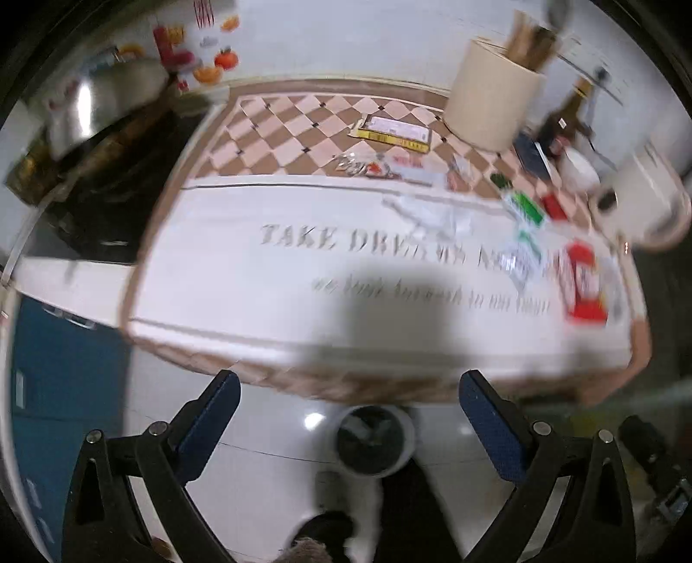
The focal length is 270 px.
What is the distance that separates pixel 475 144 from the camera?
428 millimetres

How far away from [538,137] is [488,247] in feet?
1.40

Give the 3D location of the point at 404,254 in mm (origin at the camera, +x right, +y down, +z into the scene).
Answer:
(70, -50, 338)

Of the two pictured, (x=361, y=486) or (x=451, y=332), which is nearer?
(x=451, y=332)

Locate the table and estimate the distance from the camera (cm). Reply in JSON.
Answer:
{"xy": [242, 277], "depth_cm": 31.6}

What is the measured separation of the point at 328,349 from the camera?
11.40 inches

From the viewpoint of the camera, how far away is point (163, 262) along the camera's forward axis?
319mm

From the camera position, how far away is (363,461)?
2.467ft

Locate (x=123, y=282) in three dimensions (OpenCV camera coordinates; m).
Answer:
(-0.362, -0.017, 0.311)

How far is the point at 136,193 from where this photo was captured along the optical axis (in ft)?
1.20

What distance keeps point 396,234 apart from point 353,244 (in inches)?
2.47

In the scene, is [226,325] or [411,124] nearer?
[226,325]

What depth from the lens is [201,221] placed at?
1.145ft

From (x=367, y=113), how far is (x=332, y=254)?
368 mm

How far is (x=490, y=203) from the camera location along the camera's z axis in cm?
38.8

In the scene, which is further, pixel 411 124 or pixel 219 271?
pixel 411 124

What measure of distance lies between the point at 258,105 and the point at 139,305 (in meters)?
0.51

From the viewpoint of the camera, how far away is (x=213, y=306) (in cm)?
30.0
